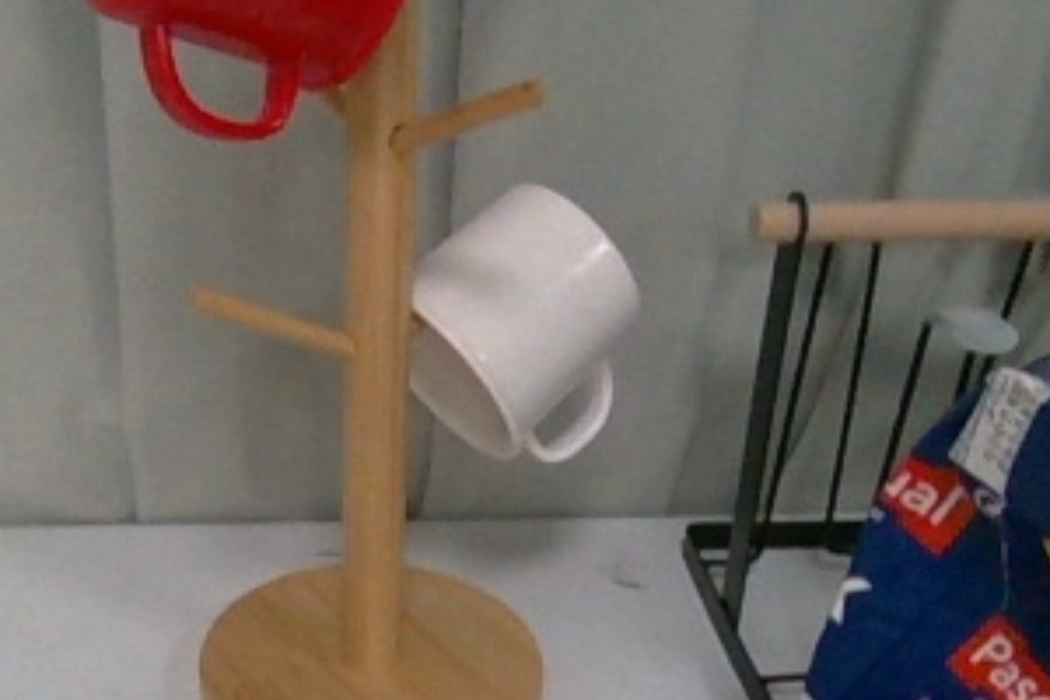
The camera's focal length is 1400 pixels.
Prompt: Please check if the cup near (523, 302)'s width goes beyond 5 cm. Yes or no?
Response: Yes.

